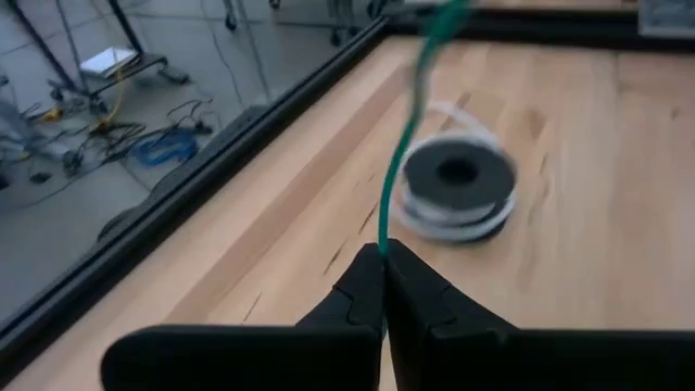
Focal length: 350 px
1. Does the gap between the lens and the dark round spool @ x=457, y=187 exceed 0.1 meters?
Yes
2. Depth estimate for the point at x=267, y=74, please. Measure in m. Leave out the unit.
2.207
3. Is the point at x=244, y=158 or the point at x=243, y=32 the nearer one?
point at x=244, y=158
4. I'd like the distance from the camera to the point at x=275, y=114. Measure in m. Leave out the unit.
0.327
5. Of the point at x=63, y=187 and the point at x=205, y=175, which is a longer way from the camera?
point at x=63, y=187
